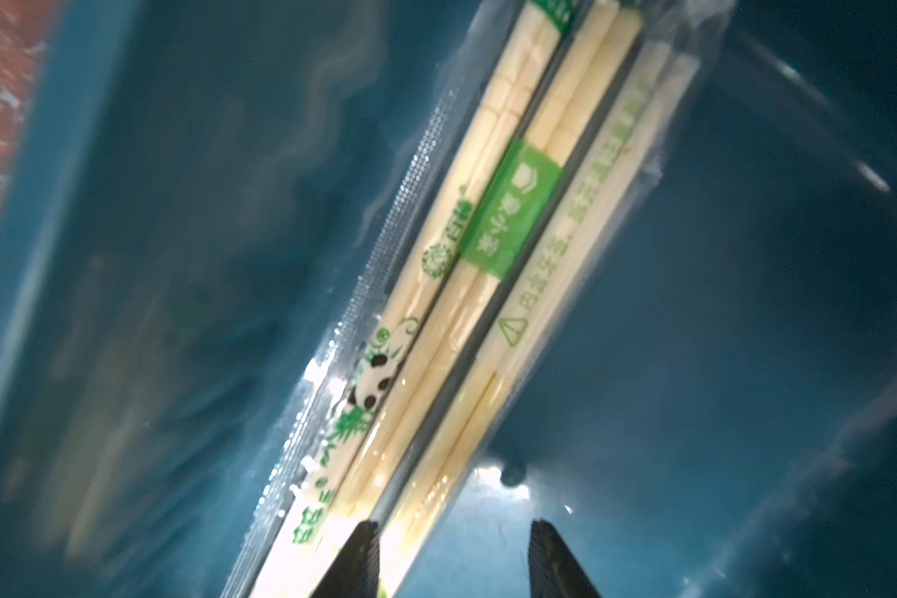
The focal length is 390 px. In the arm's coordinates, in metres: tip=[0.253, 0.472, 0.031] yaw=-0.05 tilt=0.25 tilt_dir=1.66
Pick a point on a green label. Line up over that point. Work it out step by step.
Green label: pixel (526, 177)
Spot straight below the gripper: (455, 503)
Gap right in the picture ≈ 0.016 m
Gap up in the picture ≈ 0.080 m
Picture right, in the arm's axes = (cos(yaw), sin(yaw)) = (cos(-0.05), sin(-0.05)) = (0.999, -0.050)
Picture up, in the arm's axes = (-sin(yaw), cos(yaw)) = (0.050, 0.999)
Move = gap right × picture right + gap up × picture up = 0.016 × (0.999, -0.050) + 0.080 × (0.050, 0.999) = (0.020, 0.079) m
Goal = tip + move = (0.253, 0.472) + (0.020, 0.079) = (0.273, 0.551) m
Distance to move = √(0.020² + 0.079²) = 0.081 m
Lined up already (within 0.02 m)? 0.081 ≥ 0.02, so no
